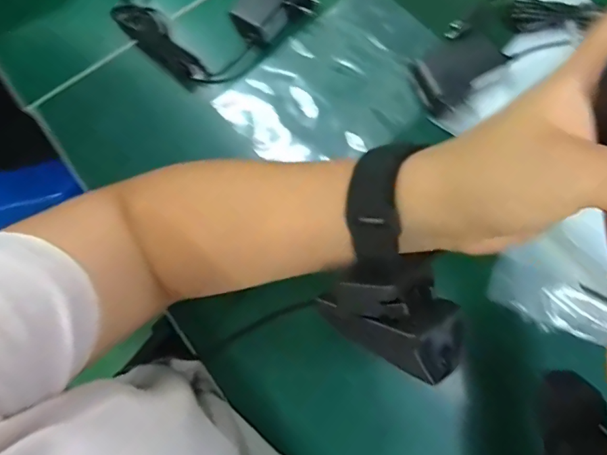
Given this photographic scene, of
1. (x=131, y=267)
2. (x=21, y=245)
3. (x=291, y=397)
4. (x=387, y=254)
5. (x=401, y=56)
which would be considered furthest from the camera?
(x=401, y=56)

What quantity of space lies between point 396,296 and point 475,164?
6.4 cm

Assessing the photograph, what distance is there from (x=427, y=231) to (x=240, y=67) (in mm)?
276

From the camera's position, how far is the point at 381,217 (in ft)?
0.64

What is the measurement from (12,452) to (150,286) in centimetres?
11.5

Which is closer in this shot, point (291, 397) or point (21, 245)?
point (21, 245)

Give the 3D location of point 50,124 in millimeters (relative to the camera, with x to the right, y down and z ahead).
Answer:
(-219, -95, 420)

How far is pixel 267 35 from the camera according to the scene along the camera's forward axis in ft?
1.25

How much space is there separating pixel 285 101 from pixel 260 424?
0.804 ft

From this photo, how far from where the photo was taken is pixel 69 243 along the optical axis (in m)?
0.27

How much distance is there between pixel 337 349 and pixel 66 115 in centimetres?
31.1

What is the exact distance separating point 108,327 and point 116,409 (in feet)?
0.23

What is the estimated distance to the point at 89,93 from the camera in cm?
41.8

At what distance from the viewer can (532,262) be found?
0.32 meters

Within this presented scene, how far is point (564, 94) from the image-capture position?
154 millimetres

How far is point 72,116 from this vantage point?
42.3 centimetres

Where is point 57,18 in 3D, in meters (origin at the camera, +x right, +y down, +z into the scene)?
(-0.231, -0.201, 0.438)

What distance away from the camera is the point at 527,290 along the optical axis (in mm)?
327

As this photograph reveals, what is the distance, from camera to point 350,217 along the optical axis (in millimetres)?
204

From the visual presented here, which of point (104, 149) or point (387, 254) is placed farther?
point (104, 149)

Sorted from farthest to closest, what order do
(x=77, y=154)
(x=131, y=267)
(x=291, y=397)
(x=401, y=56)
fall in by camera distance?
1. (x=77, y=154)
2. (x=401, y=56)
3. (x=291, y=397)
4. (x=131, y=267)

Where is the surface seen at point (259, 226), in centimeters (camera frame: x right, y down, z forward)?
(-2.2, -0.2, 25.7)

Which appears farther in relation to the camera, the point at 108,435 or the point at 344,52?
the point at 344,52
